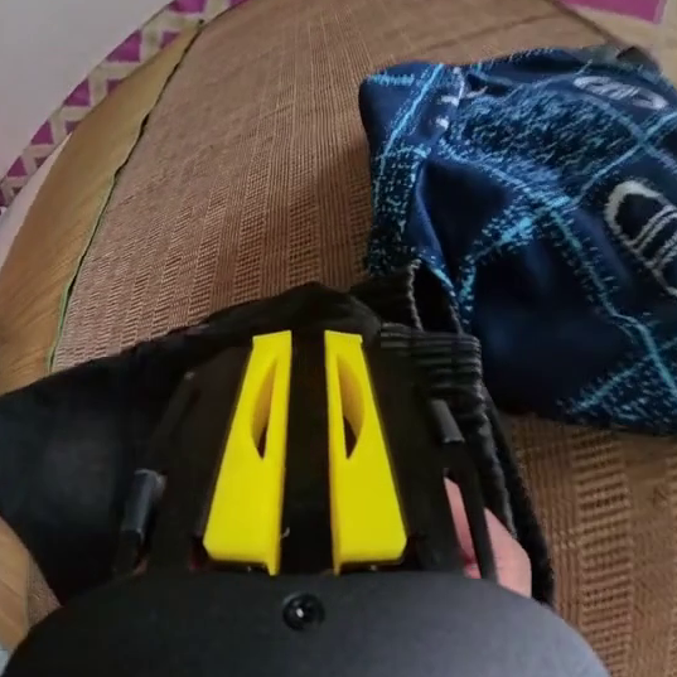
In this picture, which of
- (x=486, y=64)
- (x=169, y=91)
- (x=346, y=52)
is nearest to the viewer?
(x=486, y=64)

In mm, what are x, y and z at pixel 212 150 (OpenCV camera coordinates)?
(-328, -502, 836)

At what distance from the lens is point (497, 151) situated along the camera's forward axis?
13.71 inches

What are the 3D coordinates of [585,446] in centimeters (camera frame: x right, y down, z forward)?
(25.4, 10.9, 31.0)

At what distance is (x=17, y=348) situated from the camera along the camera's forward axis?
951 mm

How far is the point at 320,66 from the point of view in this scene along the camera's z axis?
0.808 metres

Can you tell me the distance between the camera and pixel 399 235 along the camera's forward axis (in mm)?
360

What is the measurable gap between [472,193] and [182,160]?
34.91 inches

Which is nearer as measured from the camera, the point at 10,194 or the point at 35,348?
the point at 35,348

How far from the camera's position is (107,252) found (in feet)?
2.815

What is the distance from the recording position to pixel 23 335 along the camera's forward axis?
3.132ft

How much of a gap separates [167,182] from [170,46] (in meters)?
1.965

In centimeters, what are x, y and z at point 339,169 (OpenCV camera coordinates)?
(0.7, -30.3, 60.2)

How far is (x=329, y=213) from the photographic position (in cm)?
56.7

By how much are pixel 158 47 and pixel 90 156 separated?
1.323 m

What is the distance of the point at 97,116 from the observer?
187.6cm

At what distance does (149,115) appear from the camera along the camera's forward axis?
1240mm

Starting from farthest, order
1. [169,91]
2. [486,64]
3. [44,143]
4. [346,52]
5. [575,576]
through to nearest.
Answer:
1. [44,143]
2. [169,91]
3. [346,52]
4. [486,64]
5. [575,576]

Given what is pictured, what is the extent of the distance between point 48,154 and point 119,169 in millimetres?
2663

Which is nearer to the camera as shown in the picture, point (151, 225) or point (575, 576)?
point (575, 576)

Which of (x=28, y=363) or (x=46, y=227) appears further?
(x=46, y=227)

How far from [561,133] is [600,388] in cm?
27.7

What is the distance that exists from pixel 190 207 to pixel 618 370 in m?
0.839
